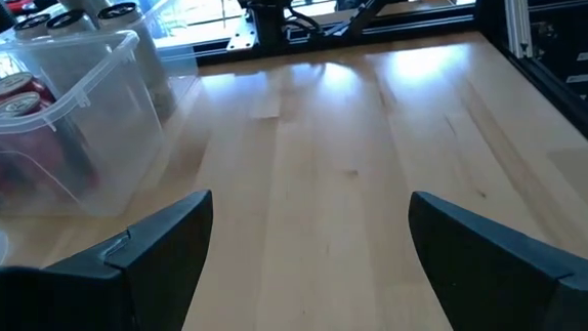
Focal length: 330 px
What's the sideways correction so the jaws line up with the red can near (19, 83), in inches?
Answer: 12.1 in to the left
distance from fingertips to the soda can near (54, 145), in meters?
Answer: 0.277 m
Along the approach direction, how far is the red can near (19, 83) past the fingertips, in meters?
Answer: 0.293 m
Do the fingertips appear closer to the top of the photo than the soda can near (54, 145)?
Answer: no
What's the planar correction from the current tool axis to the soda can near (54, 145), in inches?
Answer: 8.0 in to the left, 1.6 in down
